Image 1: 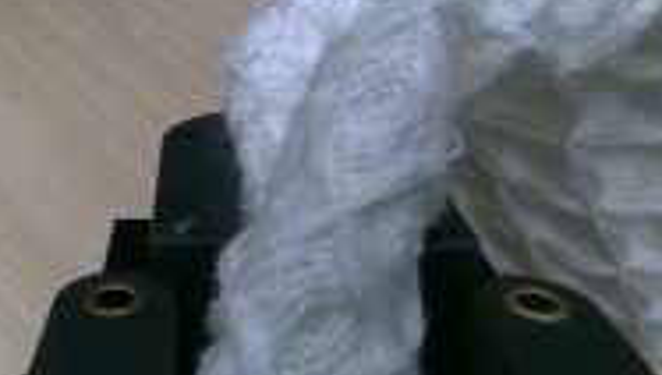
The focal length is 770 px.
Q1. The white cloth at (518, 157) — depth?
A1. About 10.2 cm.

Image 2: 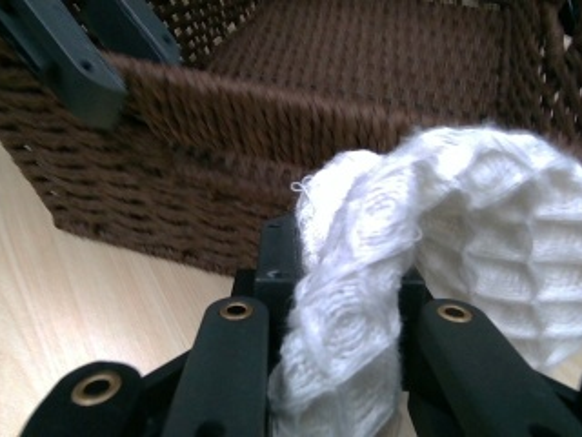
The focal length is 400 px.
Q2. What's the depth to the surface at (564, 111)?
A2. About 20.2 cm.

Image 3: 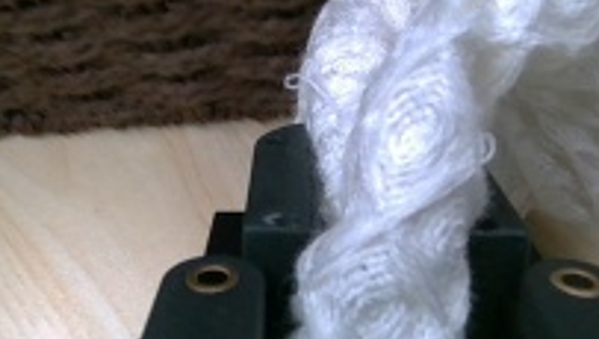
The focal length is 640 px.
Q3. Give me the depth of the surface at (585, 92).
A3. About 8.4 cm.

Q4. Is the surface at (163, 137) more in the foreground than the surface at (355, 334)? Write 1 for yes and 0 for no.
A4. 0

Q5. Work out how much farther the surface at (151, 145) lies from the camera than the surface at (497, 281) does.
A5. About 9.1 cm.

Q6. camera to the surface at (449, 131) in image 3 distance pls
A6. About 6.7 cm.

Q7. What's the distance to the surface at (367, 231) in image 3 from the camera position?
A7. About 6.7 cm.

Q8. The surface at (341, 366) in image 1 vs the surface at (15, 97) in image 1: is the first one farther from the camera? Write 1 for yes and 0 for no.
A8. 0

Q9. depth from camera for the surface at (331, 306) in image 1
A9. About 6.8 cm.

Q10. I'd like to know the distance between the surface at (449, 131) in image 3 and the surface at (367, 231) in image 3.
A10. About 1.4 cm.

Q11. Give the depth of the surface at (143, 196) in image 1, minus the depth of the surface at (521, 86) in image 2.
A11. -11.5 cm.

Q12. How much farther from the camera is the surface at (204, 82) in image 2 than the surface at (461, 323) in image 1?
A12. 3.6 cm.

